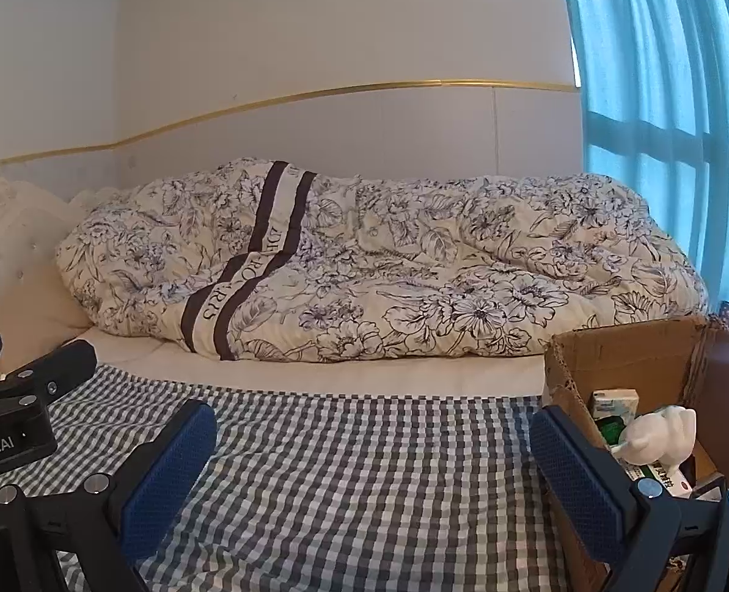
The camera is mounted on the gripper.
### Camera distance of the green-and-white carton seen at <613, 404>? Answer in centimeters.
31.9

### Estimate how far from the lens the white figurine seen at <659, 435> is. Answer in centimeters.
19.4

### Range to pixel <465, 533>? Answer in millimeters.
290

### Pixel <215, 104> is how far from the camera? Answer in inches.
52.9

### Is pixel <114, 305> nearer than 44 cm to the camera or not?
no

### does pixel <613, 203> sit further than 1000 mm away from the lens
no

